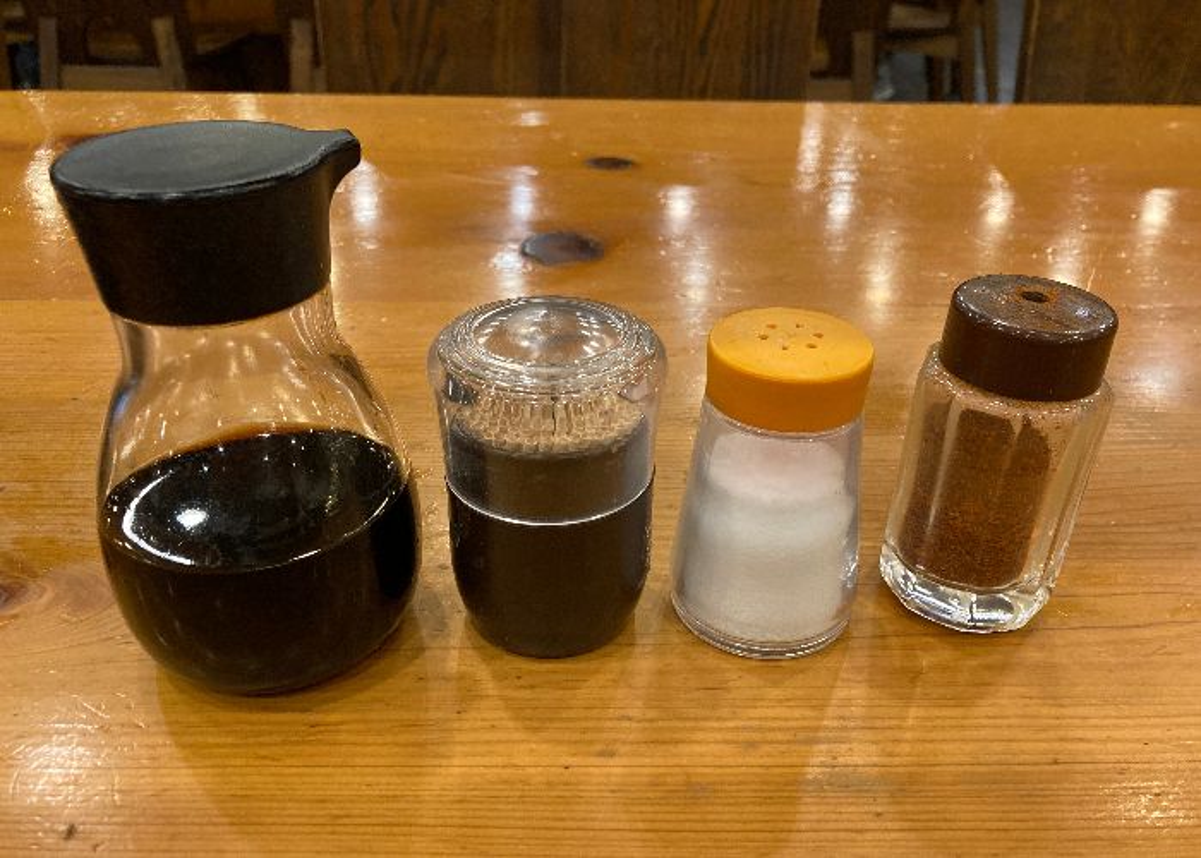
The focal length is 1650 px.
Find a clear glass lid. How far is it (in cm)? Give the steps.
Pixel: (549, 349)
Opposite edges: (434, 347), (661, 349)
Apparent span = sqrt((661 - 434)^2 + (349 - 347)^2) = 227 px
True span ≈ 5.3 cm
Depth = focal length * true span / apparent span = 1650 * 5.3 / 227 = 38.5 cm
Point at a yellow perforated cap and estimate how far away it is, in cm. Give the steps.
Pixel: (788, 369)
Opposite edges: (709, 362), (870, 376)
Apparent span = sqrt((870 - 709)^2 + (376 - 362)^2) = 162 px
True span ≈ 3.7 cm
Depth = focal length * true span / apparent span = 1650 * 3.7 / 162 = 37.7 cm
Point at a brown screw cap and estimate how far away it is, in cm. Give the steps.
Pixel: (1028, 337)
Opposite edges: (944, 328), (1110, 347)
Apparent span = sqrt((1110 - 944)^2 + (347 - 328)^2) = 167 px
True span ≈ 3.9 cm
Depth = focal length * true span / apparent span = 1650 * 3.9 / 167 = 38.5 cm
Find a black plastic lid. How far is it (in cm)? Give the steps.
Pixel: (205, 215)
Opposite edges: (71, 222), (328, 208)
Apparent span = sqrt((328 - 71)^2 + (222 - 208)^2) = 257 px
True span ≈ 5.4 cm
Depth = focal length * true span / apparent span = 1650 * 5.4 / 257 = 34.7 cm
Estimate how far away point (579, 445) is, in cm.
37.9
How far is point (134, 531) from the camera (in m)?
0.381
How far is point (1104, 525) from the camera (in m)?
0.465
